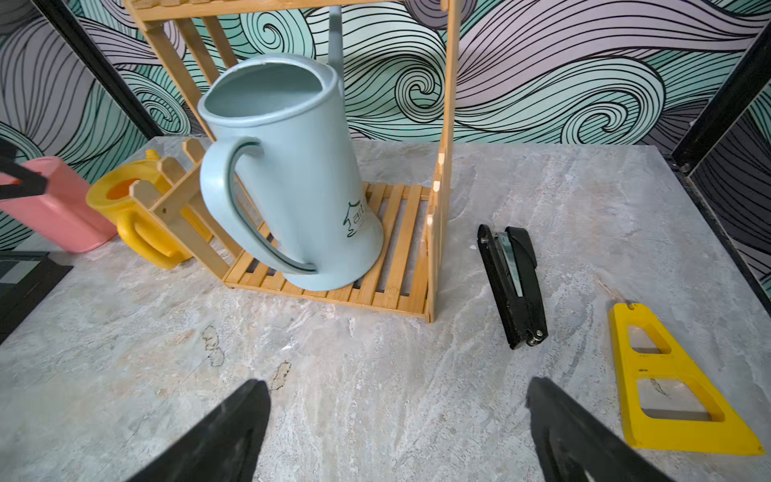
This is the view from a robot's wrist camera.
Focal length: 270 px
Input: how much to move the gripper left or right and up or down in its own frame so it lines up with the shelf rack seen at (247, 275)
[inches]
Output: 8.0 in left, 4.8 in down
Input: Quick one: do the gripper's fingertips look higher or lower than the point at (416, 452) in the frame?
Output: higher
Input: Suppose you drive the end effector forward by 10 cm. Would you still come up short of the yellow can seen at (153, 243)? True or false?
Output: true
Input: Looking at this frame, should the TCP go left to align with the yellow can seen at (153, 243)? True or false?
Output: true
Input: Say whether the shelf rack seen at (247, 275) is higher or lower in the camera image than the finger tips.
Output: higher
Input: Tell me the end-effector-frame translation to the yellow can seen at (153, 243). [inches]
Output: 12.7 in left, 3.2 in down, 10.1 in forward
